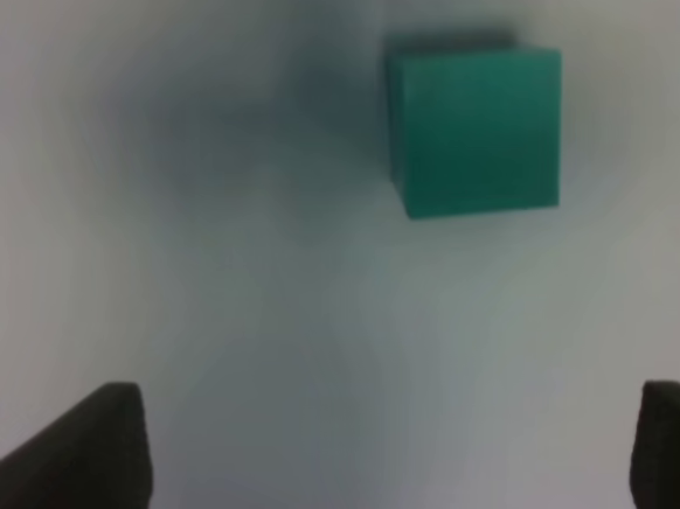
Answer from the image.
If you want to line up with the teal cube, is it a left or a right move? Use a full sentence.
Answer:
Relative to the gripper, the teal cube is on the right.
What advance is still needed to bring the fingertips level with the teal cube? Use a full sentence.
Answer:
The forward distance from the fingertips along the approach axis to the teal cube is 6.1cm.
